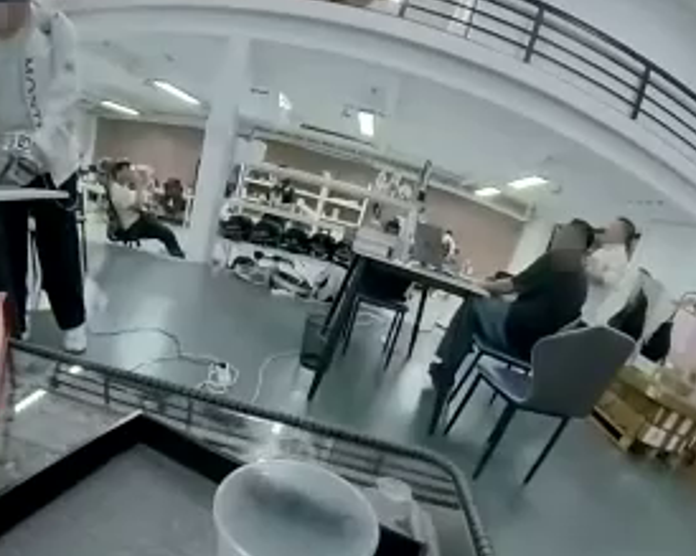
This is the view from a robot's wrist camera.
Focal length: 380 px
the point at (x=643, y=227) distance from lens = 457 cm.
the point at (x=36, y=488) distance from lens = 15 cm.
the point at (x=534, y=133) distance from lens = 399 cm.
